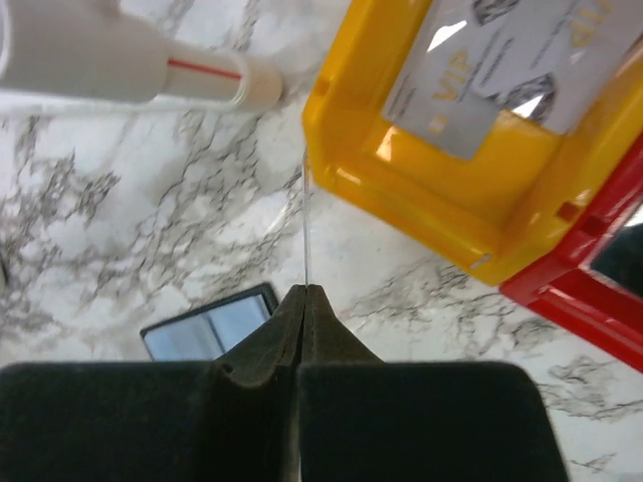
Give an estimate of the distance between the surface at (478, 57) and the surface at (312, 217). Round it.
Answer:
14 cm
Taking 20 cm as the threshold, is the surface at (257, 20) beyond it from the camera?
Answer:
yes
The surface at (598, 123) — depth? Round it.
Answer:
15 cm
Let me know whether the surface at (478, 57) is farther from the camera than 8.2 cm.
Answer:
yes
